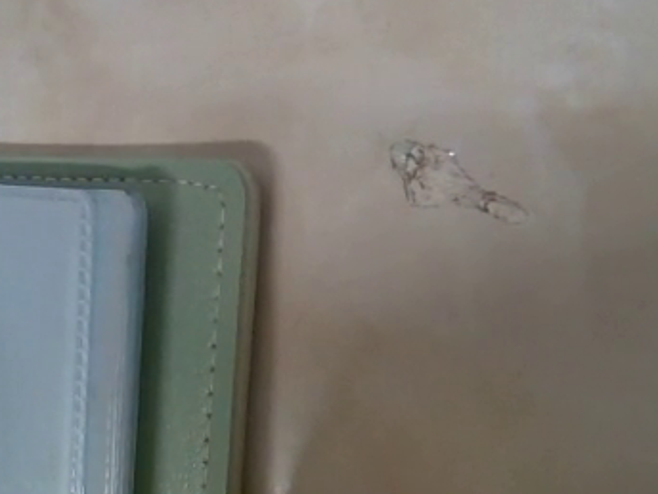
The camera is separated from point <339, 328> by 9.1 centimeters.
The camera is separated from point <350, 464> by 9.1 centimeters.
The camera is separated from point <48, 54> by 11.2 centimeters.
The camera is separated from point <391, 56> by 8.8 centimeters.
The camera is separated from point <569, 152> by 8.0 centimeters.
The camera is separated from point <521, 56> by 8.2 centimeters.
